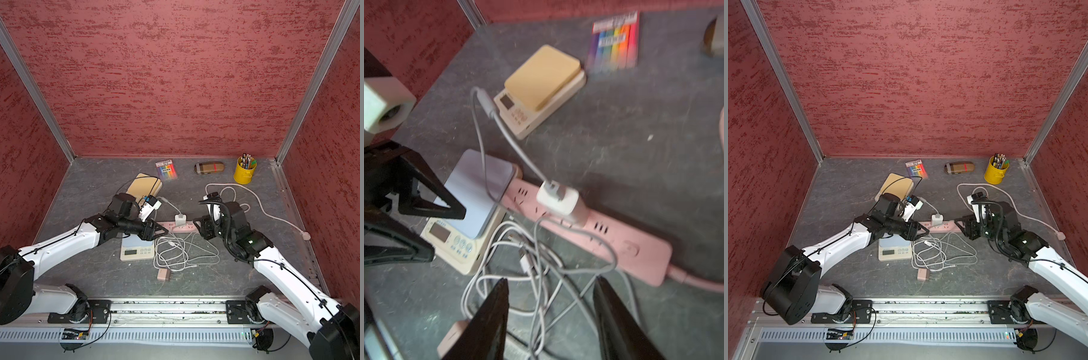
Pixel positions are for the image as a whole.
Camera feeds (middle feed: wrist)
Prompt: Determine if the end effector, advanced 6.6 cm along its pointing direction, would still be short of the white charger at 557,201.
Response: yes

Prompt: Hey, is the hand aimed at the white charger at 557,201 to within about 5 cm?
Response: yes

